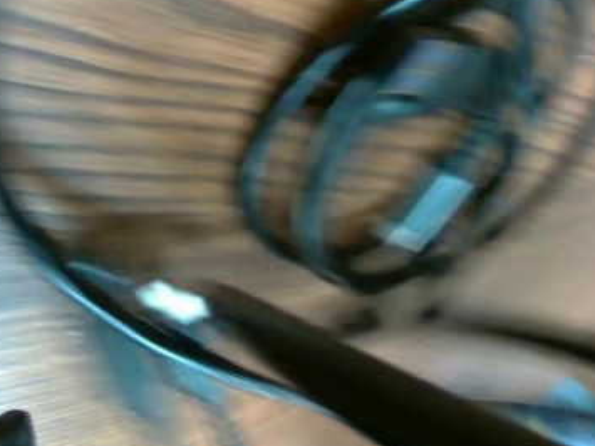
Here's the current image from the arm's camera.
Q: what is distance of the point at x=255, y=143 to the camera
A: 5.0 in
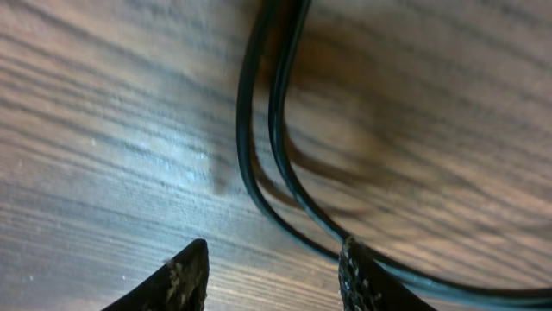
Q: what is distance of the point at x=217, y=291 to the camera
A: 5.7 in
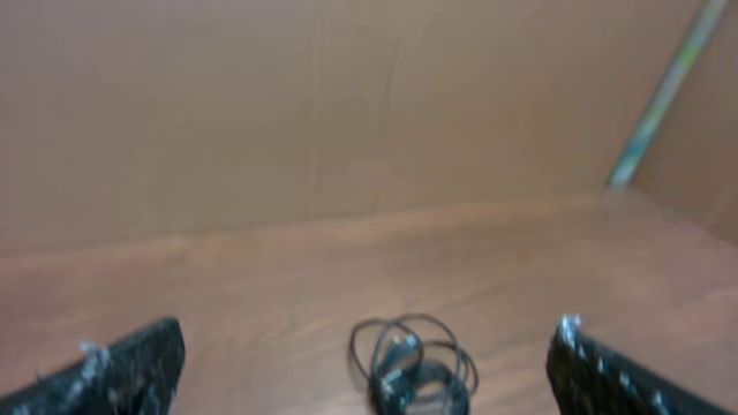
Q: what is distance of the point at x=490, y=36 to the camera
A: 24.5 in
